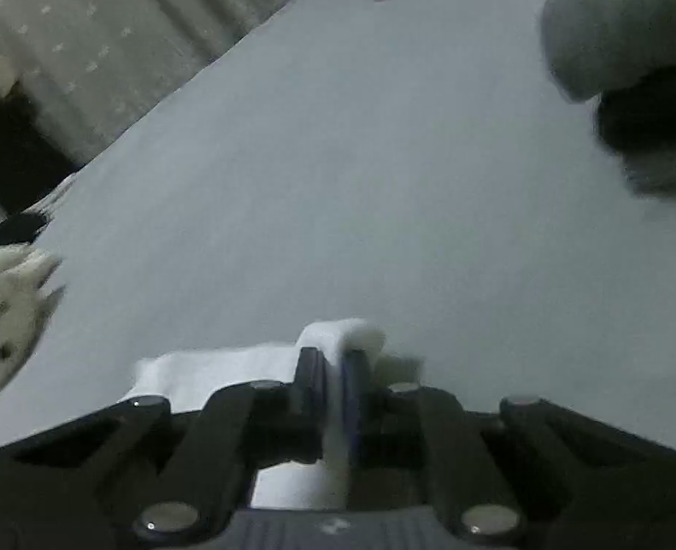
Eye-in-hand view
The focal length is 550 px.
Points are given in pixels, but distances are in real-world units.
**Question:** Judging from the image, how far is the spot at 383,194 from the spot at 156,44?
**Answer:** around 2.20 m

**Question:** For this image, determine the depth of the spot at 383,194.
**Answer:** around 0.28 m

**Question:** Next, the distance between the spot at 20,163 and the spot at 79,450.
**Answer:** around 2.64 m

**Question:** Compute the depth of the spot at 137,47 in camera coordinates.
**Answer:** around 2.10 m

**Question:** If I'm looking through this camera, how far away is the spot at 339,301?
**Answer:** around 0.24 m

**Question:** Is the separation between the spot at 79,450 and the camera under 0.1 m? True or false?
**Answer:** true

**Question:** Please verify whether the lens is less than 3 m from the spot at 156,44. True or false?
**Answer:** true

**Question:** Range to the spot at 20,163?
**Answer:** around 2.22 m

